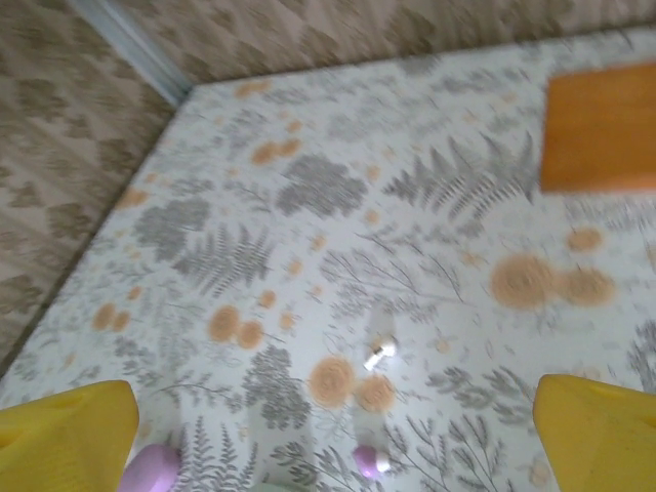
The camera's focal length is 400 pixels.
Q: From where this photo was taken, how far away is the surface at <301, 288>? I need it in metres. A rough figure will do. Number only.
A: 0.40
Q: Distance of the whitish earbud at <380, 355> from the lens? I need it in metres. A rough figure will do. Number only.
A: 0.32
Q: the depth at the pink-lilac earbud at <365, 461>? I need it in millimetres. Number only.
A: 282
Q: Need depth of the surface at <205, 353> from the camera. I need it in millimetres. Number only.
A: 418
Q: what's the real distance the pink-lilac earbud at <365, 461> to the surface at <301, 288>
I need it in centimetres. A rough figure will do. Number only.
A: 17
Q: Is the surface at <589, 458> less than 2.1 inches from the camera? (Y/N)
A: N
